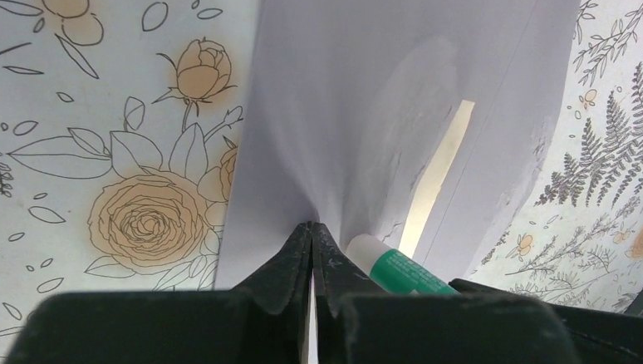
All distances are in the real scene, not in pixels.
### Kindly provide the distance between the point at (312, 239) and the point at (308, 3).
~7.7 cm

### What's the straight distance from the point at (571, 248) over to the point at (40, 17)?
~30.8 cm

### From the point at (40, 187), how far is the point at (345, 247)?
~11.6 cm

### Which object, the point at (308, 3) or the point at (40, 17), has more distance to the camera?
the point at (308, 3)

